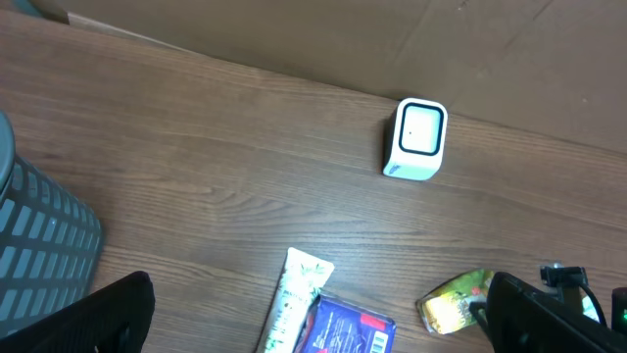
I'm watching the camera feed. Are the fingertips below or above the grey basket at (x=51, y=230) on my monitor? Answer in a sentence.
In the camera image, the fingertips are below the grey basket at (x=51, y=230).
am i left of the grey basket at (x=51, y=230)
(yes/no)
no
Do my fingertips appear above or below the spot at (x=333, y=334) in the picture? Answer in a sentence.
The fingertips appear above the spot at (x=333, y=334) in the picture.
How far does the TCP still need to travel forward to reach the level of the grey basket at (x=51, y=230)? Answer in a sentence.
Looking down the gripper's axis, the fingertips are behind the grey basket at (x=51, y=230) by 20.3 cm.
